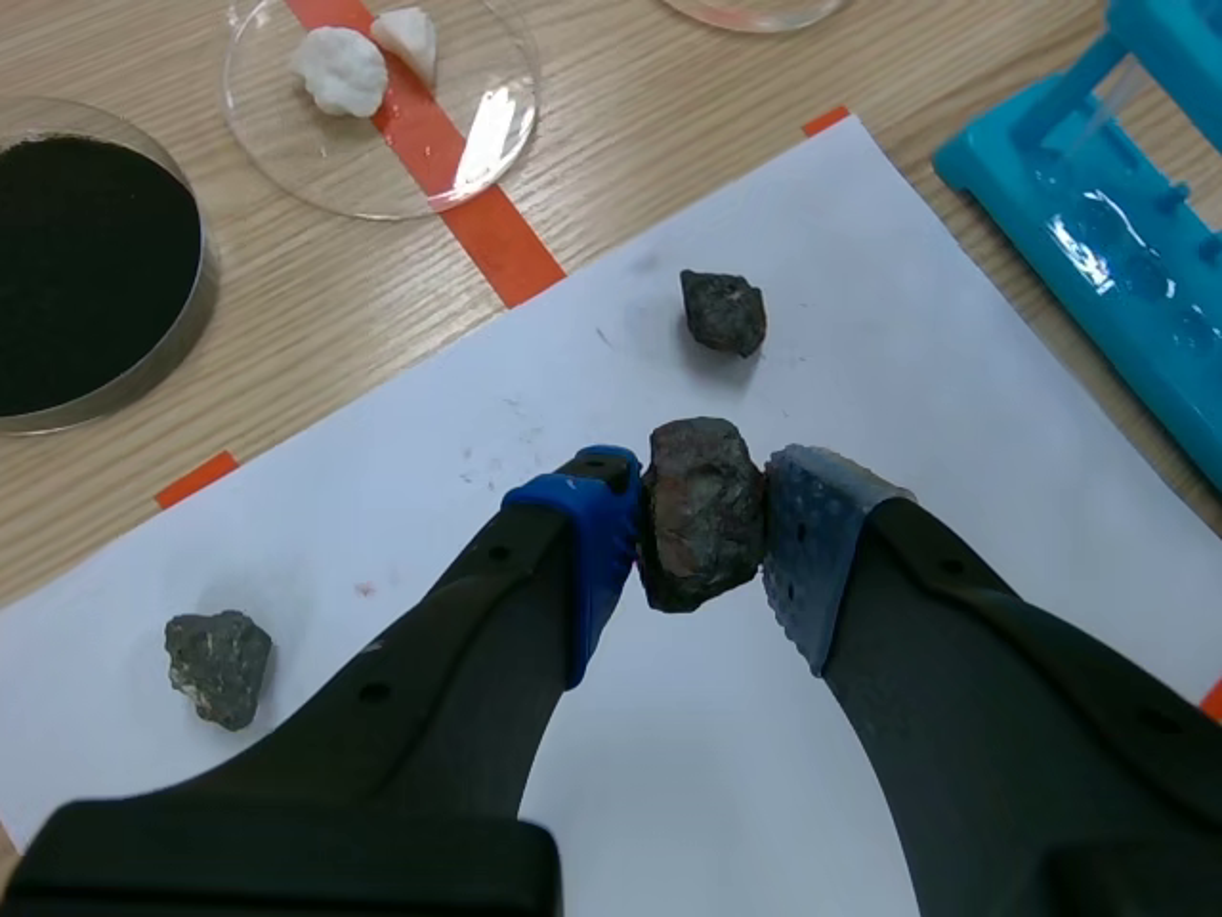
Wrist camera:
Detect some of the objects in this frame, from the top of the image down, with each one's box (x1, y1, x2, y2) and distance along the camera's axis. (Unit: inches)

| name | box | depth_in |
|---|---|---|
| clear glass dish | [223, 0, 540, 220] | 8.6 |
| white chunk | [372, 8, 437, 88] | 8.5 |
| white chunk | [290, 27, 390, 118] | 8.1 |
| clear glass dish | [0, 97, 220, 434] | 8.0 |
| white paper sheet | [0, 120, 1222, 917] | 7.3 |
| dish of black powder | [0, 136, 202, 416] | 7.6 |

